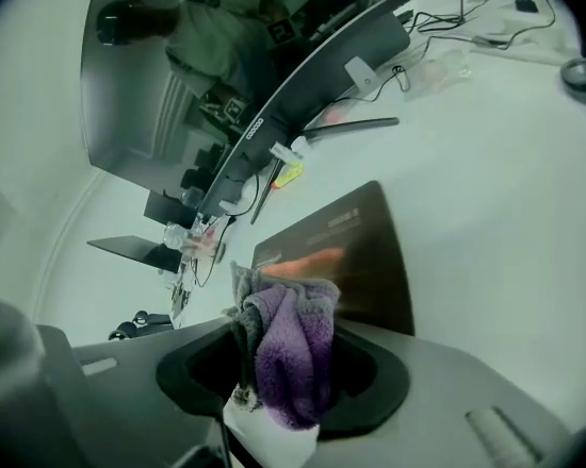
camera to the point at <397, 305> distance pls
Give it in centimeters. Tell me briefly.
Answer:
The depth of the point at <397, 305> is 9.8 centimeters.
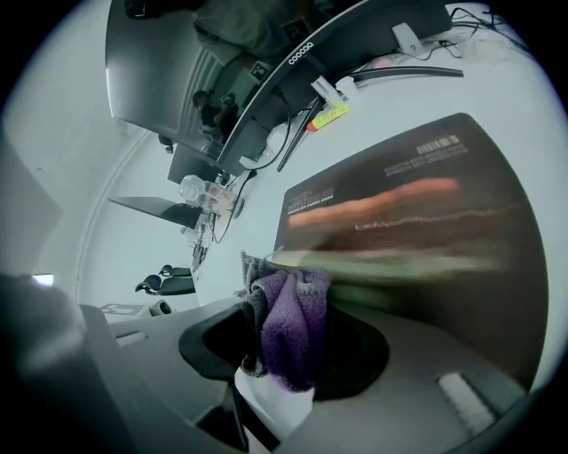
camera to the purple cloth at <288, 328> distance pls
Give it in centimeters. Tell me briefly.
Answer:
The depth of the purple cloth at <288, 328> is 6.7 centimeters.
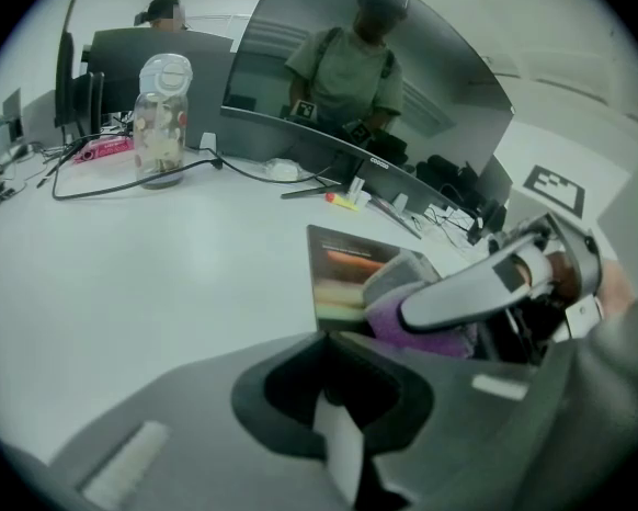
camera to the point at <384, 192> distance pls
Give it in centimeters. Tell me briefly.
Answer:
The depth of the point at <384, 192> is 45.6 centimeters.
